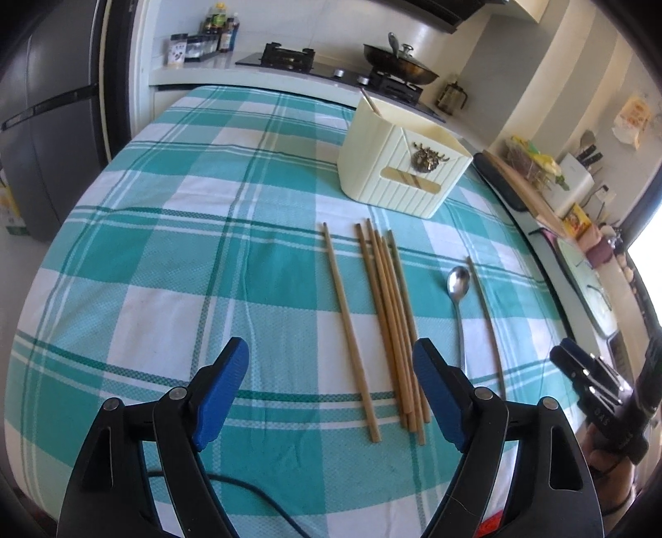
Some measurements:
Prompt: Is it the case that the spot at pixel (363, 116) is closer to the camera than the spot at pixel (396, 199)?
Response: yes

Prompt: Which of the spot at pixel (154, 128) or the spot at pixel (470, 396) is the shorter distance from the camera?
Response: the spot at pixel (470, 396)

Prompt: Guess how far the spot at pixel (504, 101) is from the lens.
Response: approximately 69.2 cm

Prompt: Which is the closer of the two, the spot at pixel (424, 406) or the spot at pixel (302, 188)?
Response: the spot at pixel (424, 406)

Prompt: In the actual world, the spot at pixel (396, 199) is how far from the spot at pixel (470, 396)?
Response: approximately 31.5 cm

